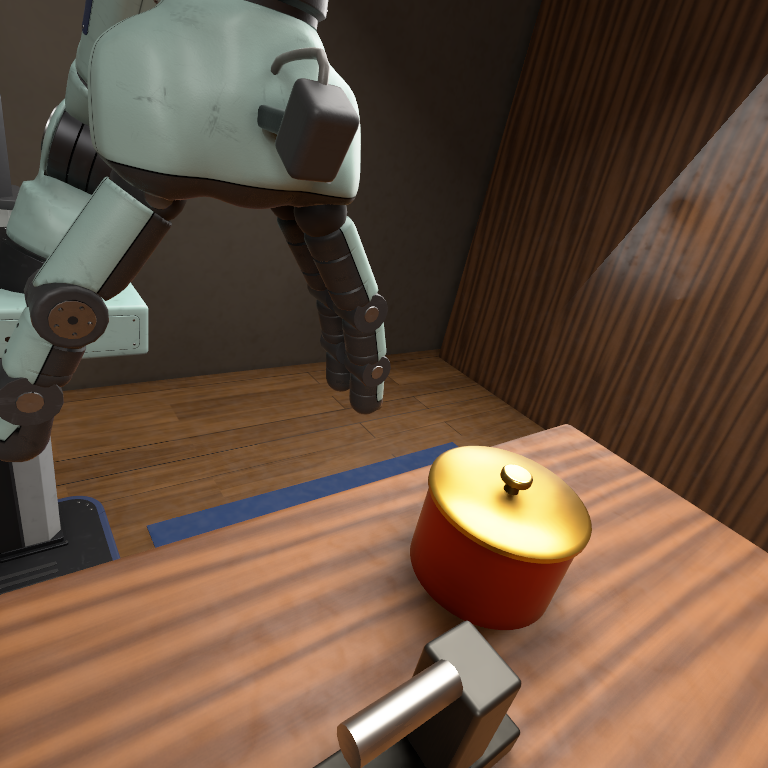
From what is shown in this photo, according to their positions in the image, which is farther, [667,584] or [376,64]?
[376,64]

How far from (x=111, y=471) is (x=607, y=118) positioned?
2.53 m

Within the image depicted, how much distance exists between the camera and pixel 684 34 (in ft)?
6.50

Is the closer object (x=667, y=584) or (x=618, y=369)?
(x=667, y=584)

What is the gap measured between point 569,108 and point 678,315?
3.686ft

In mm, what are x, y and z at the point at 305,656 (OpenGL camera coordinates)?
(-75, -260, -476)

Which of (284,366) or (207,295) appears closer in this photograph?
(207,295)

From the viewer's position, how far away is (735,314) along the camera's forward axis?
77.21 inches

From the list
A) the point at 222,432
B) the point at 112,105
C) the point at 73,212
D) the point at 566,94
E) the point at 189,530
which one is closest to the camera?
the point at 112,105

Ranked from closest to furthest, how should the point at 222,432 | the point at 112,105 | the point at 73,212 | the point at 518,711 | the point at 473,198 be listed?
the point at 112,105 < the point at 518,711 < the point at 73,212 < the point at 222,432 < the point at 473,198

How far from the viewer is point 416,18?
2215mm

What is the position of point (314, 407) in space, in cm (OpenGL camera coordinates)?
(-33.7, -11.4, -241.6)

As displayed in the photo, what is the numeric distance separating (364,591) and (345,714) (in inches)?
5.23

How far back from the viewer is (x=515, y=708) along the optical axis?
475 mm

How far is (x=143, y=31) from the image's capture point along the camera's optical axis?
0.559 ft

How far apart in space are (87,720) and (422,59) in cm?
265.9

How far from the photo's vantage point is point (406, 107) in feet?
7.87

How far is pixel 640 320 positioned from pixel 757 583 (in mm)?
1755

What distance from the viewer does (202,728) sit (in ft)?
1.33

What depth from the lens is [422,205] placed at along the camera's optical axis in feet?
9.00

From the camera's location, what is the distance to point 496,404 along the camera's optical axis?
286.8cm

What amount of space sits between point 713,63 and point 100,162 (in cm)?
227.2

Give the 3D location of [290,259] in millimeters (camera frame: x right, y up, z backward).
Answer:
(-455, 606, -2430)
